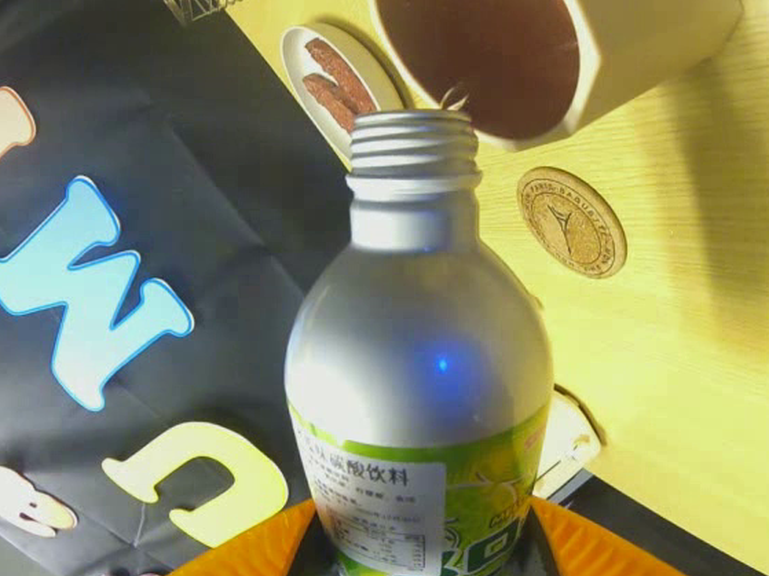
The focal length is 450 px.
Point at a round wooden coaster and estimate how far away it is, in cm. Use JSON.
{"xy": [570, 216], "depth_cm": 29.7}
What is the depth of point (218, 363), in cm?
68.7
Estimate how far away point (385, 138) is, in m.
0.080
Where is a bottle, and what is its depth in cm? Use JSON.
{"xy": [417, 351], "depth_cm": 8.2}
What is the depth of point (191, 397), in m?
0.684
